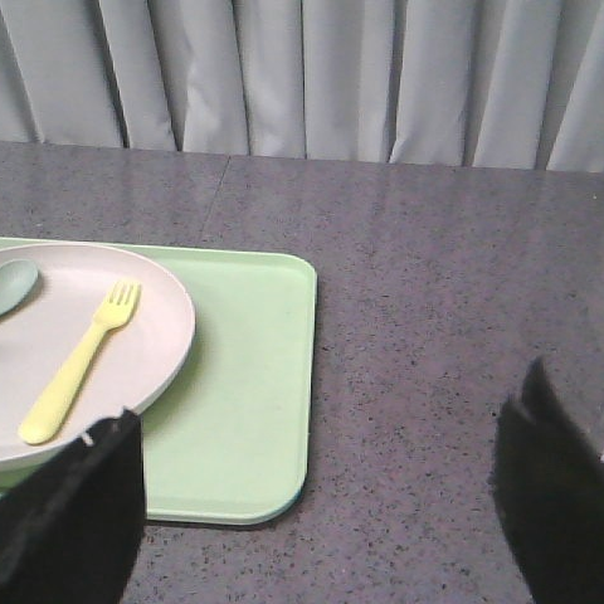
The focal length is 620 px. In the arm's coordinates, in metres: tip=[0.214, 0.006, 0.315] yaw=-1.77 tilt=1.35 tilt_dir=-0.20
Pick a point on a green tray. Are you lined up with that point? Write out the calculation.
Green tray: pixel (224, 449)
Spot straight below the gripper: below the picture
Gap right in the picture ≈ -0.051 m
Gap up in the picture ≈ 0.178 m
Picture right, in the arm's axes = (cos(yaw), sin(yaw)) = (cos(-1.77), sin(-1.77)) = (-0.198, -0.980)
Picture up, in the arm's axes = (-sin(yaw), cos(yaw)) = (0.980, -0.198)
Move = gap right × picture right + gap up × picture up = -0.051 × (-0.198, -0.980) + 0.178 × (0.980, -0.198) = (0.185, 0.015) m
Target = tip + move = (0.214, 0.006) + (0.185, 0.015) = (0.399, 0.021) m
Distance to move = √(0.185² + 0.015²) = 0.186 m
Lined up (within 0.02 m)? 0.186 ≥ 0.02, so no
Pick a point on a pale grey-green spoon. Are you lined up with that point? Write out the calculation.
Pale grey-green spoon: pixel (11, 282)
Spot straight below the gripper: below the picture
Gap right in the picture ≈ -0.229 m
Gap up in the picture ≈ 0.324 m
Picture right, in the arm's axes = (cos(yaw), sin(yaw)) = (cos(-1.77), sin(-1.77)) = (-0.198, -0.980)
Picture up, in the arm's axes = (-sin(yaw), cos(yaw)) = (0.980, -0.198)
Move = gap right × picture right + gap up × picture up = -0.229 × (-0.198, -0.980) + 0.324 × (0.980, -0.198) = (0.363, 0.160) m
Target = tip + move = (0.214, 0.006) + (0.363, 0.160) = (0.577, 0.166) m
Distance to move = √(0.363² + 0.160²) = 0.397 m
Lined up (within 0.02 m)? 0.397 ≥ 0.02, so no
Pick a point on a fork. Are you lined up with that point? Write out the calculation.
Fork: pixel (48, 412)
Spot straight below the gripper: below the picture
Gap right in the picture ≈ -0.162 m
Gap up in the picture ≈ 0.201 m
Picture right, in the arm's axes = (cos(yaw), sin(yaw)) = (cos(-1.77), sin(-1.77)) = (-0.198, -0.980)
Picture up, in the arm's axes = (-sin(yaw), cos(yaw)) = (0.980, -0.198)
Move = gap right × picture right + gap up × picture up = -0.162 × (-0.198, -0.980) + 0.201 × (0.980, -0.198) = (0.229, 0.119) m
Target = tip + move = (0.214, 0.006) + (0.229, 0.119) = (0.443, 0.125) m
Distance to move = √(0.229² + 0.119²) = 0.258 m
Lined up (within 0.02 m)? 0.258 ≥ 0.02, so no
